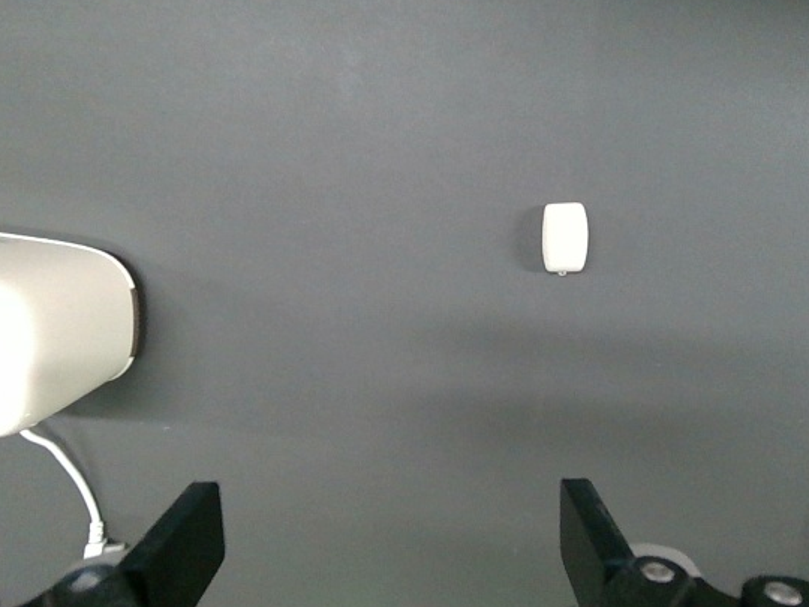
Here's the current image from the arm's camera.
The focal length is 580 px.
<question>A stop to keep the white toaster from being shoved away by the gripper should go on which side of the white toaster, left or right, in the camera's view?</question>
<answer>left</answer>
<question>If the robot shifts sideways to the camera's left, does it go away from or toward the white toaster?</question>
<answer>toward</answer>
